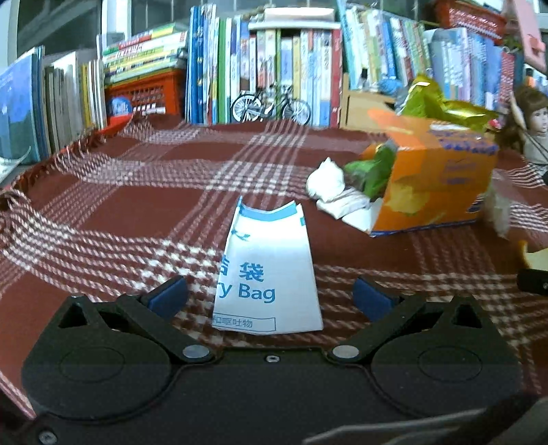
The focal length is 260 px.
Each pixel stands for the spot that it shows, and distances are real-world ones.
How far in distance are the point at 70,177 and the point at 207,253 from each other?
0.268 m

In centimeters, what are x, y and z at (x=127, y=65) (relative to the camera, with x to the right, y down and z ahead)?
(-35.0, -36.4, 46.4)

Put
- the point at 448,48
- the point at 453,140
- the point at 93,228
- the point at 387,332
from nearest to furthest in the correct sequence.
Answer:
the point at 387,332, the point at 453,140, the point at 93,228, the point at 448,48

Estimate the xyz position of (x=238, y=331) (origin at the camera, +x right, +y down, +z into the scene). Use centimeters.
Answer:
(-1.8, 6.2, 12.8)

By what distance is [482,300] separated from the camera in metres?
0.136

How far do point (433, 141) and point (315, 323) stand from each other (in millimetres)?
148

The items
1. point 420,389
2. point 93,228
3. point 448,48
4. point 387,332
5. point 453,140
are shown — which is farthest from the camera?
point 448,48

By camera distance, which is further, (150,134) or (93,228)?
(150,134)

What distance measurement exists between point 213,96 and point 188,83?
0.068 metres

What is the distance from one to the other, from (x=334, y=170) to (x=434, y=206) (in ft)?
0.312

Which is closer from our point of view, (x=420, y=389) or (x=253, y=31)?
(x=420, y=389)

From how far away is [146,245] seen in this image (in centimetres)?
18.6

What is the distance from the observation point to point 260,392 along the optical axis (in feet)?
0.150

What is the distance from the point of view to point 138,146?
388 mm

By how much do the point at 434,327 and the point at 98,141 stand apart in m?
0.507

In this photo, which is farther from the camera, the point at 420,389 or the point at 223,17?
the point at 223,17

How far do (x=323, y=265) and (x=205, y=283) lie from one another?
0.081 metres

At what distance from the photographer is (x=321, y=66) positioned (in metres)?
0.479

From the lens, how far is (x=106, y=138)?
0.394 metres

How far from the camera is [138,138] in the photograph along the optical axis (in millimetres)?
416

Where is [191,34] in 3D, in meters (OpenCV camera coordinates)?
(-0.176, -0.397, 0.433)

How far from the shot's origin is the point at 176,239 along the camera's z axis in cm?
19.3

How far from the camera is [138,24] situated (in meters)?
0.628
